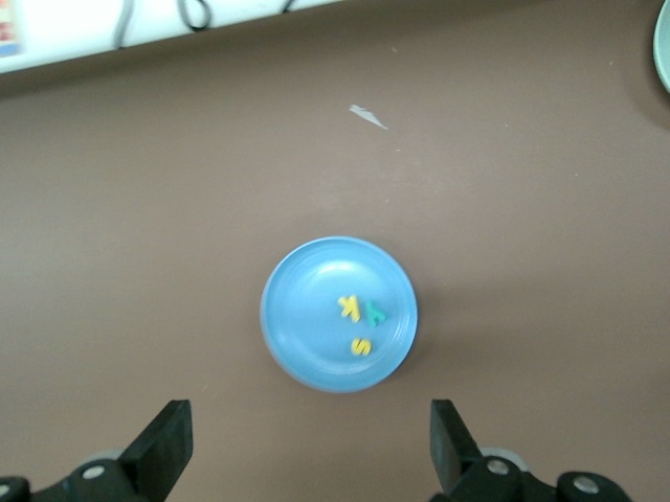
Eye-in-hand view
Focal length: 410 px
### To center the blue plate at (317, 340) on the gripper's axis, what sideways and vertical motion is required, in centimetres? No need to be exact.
Move the gripper 2cm to the left and 8cm down.

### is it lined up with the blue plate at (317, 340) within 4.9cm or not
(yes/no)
No.

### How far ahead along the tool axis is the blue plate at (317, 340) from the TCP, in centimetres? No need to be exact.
I'd say 36cm.

